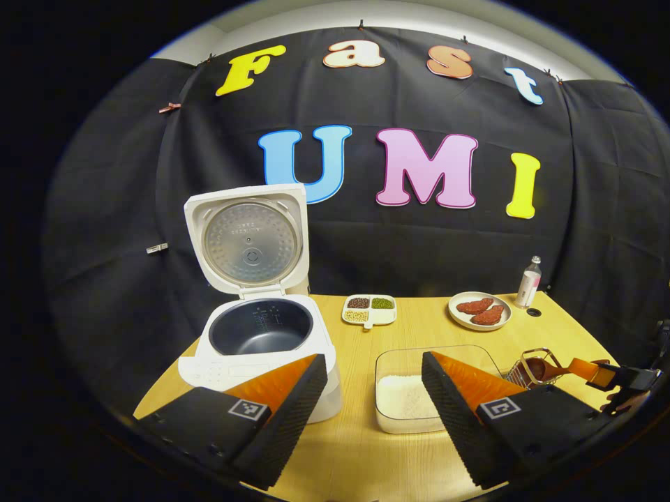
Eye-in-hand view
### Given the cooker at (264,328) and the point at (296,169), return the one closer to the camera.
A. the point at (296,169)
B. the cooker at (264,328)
B.

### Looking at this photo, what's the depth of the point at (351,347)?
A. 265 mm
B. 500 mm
B.

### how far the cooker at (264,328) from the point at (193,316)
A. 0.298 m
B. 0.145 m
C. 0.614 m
C.

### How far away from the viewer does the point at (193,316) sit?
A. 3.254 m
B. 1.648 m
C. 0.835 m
C.

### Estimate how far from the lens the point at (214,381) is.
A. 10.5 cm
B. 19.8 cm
B.

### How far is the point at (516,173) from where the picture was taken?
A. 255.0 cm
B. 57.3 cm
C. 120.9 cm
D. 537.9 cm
B.

